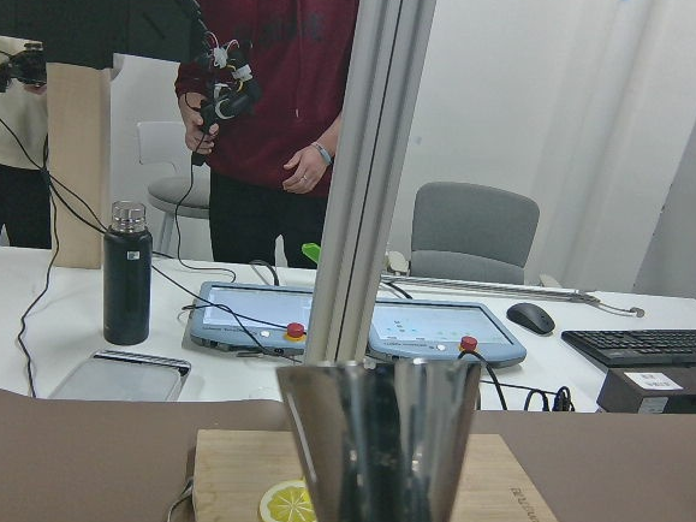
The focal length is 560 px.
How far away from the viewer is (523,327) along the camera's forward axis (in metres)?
1.218

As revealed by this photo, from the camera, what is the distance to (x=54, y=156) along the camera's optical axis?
1.055 m

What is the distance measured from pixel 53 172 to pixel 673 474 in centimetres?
110.7

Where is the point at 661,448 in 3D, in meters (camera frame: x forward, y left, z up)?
(0.680, -0.381, -0.227)

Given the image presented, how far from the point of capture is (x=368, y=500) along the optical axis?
0.399 ft

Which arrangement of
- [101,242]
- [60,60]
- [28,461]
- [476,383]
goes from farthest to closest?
[101,242] → [60,60] → [28,461] → [476,383]

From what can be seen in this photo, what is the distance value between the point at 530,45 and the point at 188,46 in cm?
196.6

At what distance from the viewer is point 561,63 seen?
259.3 centimetres

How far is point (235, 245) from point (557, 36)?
72.82 inches

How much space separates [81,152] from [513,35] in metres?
2.075

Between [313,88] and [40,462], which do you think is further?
[313,88]

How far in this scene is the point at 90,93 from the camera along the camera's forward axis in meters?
1.028

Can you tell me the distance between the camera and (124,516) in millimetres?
455

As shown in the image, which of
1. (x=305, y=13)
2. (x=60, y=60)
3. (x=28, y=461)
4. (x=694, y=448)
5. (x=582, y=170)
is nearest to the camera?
(x=28, y=461)

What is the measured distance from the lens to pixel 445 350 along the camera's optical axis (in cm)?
99.4

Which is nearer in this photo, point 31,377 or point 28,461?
point 28,461

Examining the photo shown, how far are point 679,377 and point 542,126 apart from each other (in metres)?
1.961

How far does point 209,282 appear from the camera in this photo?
1109 mm

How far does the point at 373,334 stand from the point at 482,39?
1948 mm

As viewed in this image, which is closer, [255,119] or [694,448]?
[694,448]

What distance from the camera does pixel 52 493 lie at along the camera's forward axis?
465 millimetres

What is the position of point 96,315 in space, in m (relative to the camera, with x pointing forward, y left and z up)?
(0.969, 0.440, -0.096)

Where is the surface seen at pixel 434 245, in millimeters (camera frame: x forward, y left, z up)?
(2029, -312, 54)
